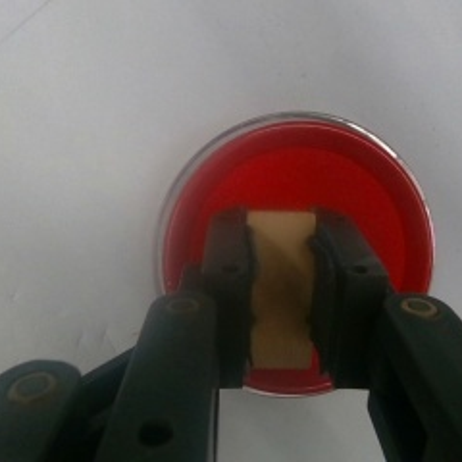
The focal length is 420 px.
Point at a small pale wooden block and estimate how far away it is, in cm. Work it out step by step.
Location: (282, 289)
Endpoints: (282, 212), (282, 370)
Span in pixels = 370 − 212 = 158 px
Physical span ≈ 3.7 cm
Distance = focal length × physical span ÷ span in pixels = 420 × 3.7 ÷ 158 = 9.8 cm
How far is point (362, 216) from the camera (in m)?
0.119
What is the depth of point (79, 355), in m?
0.125
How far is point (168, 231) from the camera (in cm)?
11.2
